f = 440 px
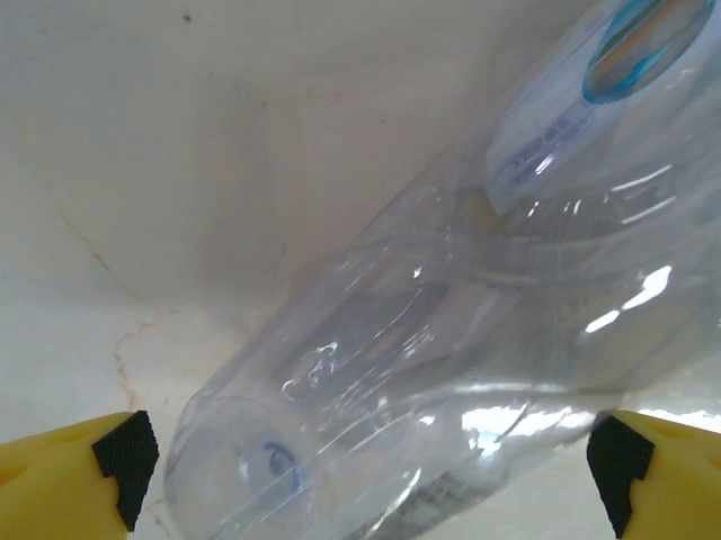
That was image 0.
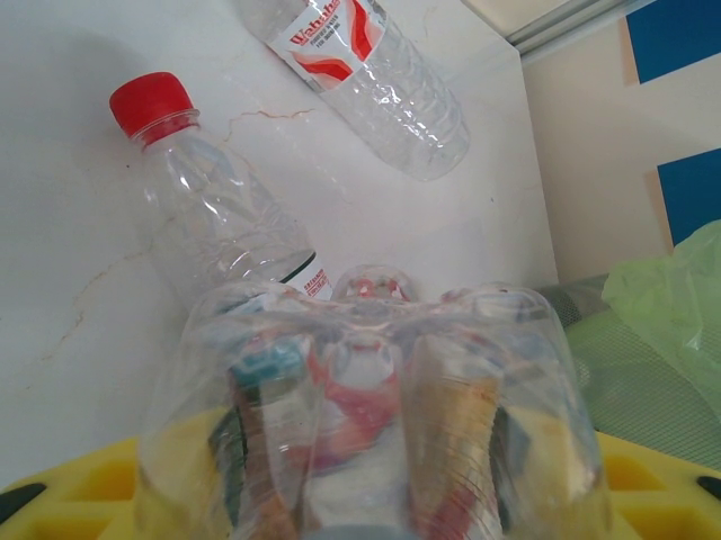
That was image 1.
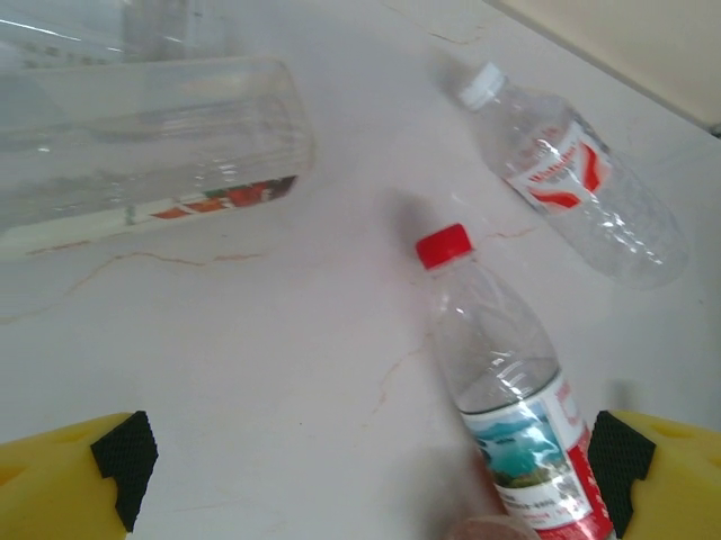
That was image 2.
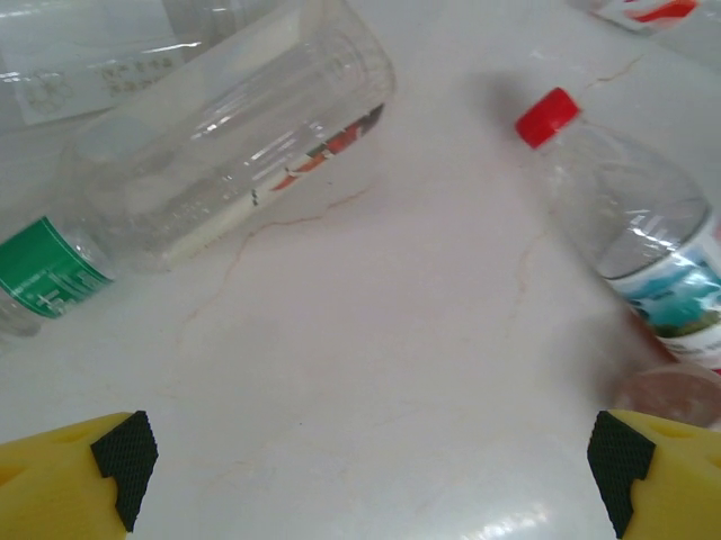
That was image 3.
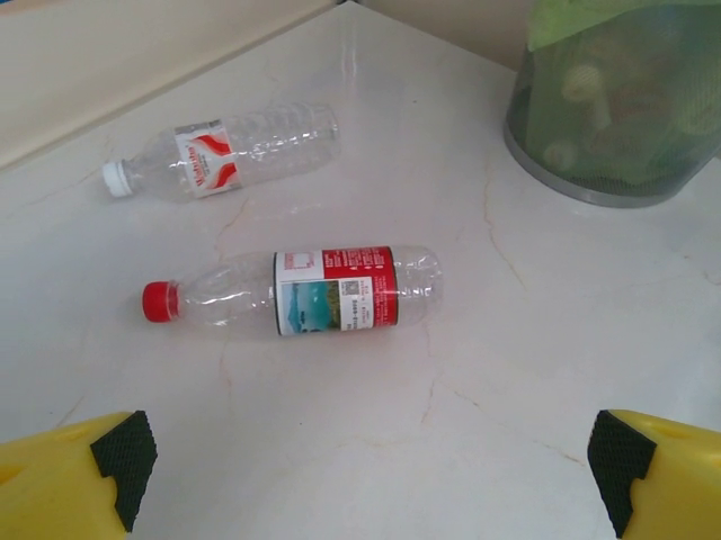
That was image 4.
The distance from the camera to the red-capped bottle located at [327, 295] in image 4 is 32.4 centimetres.
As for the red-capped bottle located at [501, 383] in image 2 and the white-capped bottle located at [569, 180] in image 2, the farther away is the white-capped bottle.
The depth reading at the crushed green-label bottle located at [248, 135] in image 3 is 17.4 centimetres.
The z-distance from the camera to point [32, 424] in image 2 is 17.7 centimetres.
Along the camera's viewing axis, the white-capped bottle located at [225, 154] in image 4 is 41.1 centimetres out.
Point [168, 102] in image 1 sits 18.4 centimetres from the camera.
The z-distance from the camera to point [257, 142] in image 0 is 12.1 centimetres.
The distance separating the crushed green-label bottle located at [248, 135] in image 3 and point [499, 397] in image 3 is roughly 18.9 centimetres.
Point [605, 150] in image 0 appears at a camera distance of 10.0 centimetres.
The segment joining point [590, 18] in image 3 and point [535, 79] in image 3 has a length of 7.1 centimetres.
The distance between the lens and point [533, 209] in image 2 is 36.4 centimetres.
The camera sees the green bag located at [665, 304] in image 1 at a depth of 35.4 centimetres.
